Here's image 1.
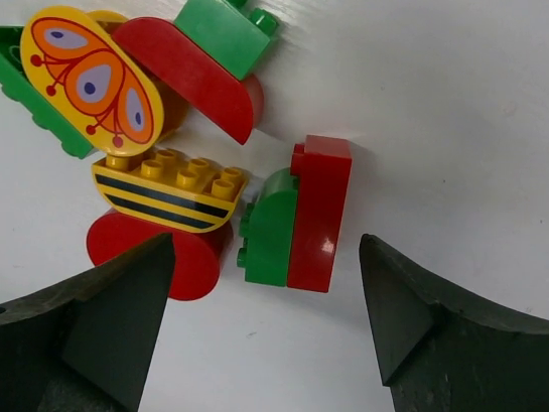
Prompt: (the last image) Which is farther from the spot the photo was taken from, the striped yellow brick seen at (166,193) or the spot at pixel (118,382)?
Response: the striped yellow brick seen at (166,193)

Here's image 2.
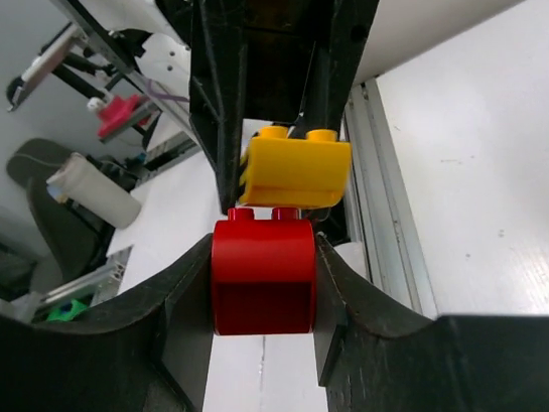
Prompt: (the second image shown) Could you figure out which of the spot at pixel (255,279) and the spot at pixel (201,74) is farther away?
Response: the spot at pixel (201,74)

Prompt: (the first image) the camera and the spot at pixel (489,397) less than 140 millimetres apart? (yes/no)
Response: yes

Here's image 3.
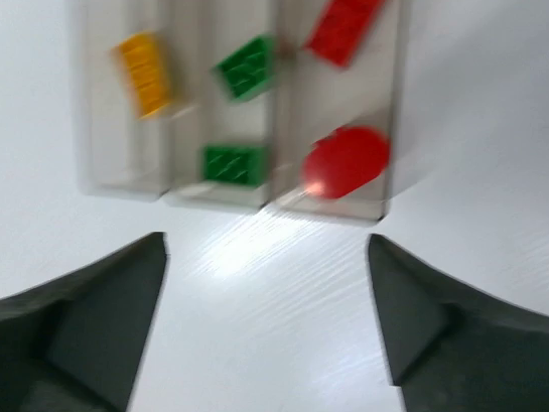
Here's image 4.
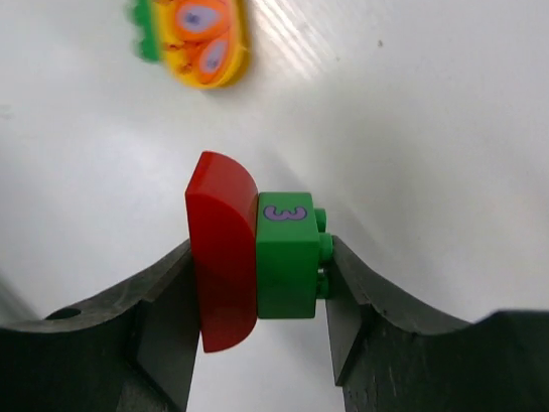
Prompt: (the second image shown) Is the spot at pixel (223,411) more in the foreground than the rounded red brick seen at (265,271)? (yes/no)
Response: no

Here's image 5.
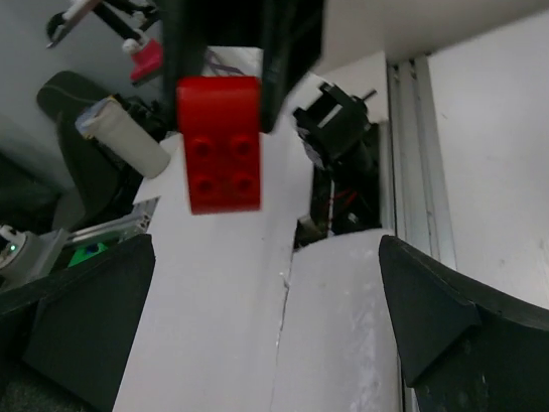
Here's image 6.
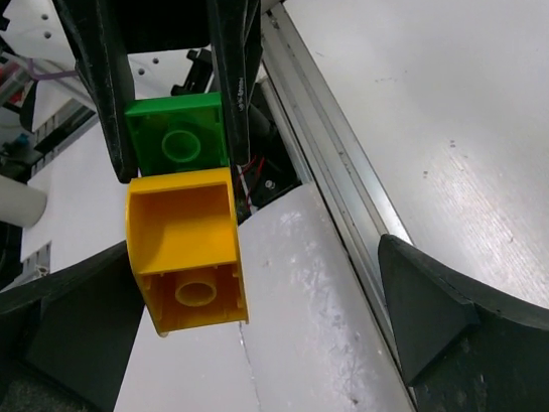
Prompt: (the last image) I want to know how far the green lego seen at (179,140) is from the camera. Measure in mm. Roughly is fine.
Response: 134 millimetres

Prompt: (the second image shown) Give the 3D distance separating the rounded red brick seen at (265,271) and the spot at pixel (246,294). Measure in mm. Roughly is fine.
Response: 9 millimetres

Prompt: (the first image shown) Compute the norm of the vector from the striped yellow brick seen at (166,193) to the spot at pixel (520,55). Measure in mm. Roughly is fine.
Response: 158 millimetres

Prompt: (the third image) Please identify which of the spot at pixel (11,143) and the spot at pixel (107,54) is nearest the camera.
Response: the spot at pixel (107,54)

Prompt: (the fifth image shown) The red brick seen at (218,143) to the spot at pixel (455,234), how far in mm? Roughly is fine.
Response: 379 millimetres

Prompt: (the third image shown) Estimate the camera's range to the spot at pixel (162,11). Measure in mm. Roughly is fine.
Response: 331 millimetres

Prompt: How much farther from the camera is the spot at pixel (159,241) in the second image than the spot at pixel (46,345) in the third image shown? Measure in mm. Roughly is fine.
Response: 728 millimetres

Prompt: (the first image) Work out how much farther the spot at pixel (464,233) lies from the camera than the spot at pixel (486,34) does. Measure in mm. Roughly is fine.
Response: 36 millimetres

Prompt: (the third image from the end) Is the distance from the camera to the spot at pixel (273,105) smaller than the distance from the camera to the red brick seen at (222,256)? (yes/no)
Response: no

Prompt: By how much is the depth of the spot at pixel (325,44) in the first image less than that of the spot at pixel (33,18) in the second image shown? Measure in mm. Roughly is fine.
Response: 1871 millimetres

